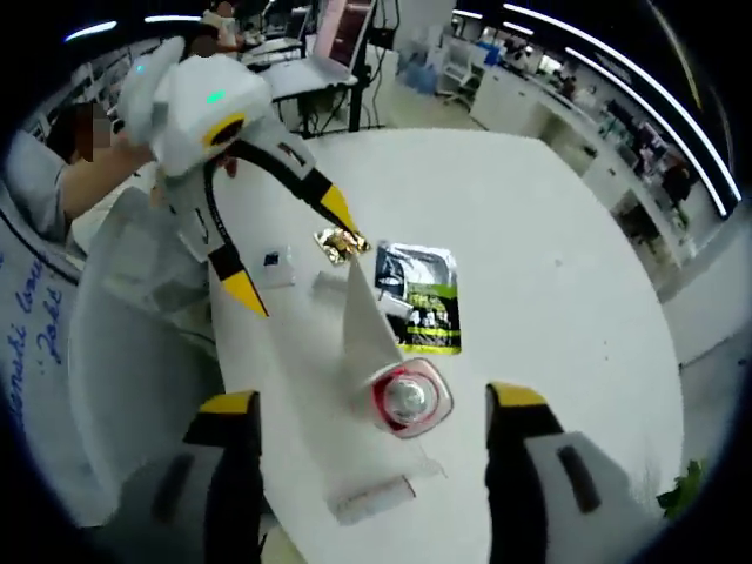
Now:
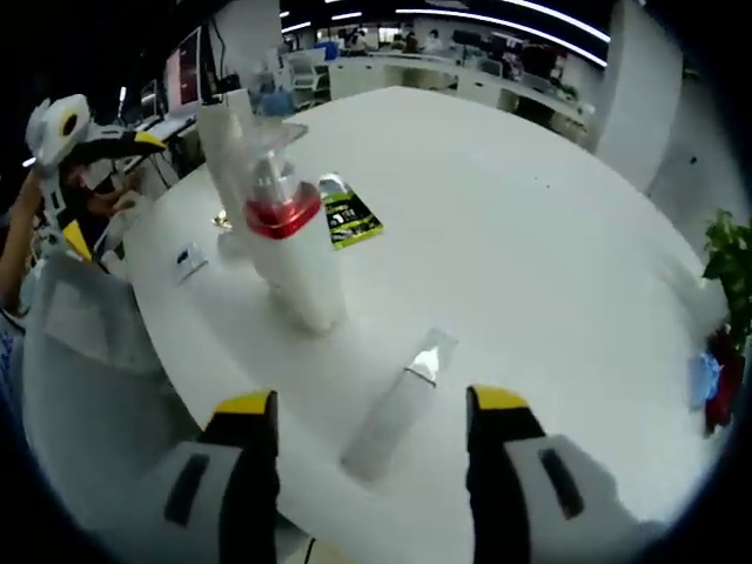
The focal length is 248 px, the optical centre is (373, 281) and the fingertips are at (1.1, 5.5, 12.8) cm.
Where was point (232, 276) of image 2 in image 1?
[314, 319]
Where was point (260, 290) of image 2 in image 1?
[333, 349]
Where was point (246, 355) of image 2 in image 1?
[301, 403]
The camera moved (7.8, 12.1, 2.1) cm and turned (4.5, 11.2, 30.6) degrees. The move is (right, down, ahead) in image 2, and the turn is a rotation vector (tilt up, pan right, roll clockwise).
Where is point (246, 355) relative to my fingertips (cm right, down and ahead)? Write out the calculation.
In image 1: (301, 403)
Lens distortion: too large to triangulate
Depth ≈ 19.7 cm
Right of the camera ≈ -11.6 cm
Down from the camera ≈ 6.8 cm
Offset = (right, down, depth) − fingertips = (-11.6, 6.8, 19.7) − (1.1, 5.5, 12.8) = (-12.7, 1.3, 6.9) cm
Would closing now pinch that exact spot? no
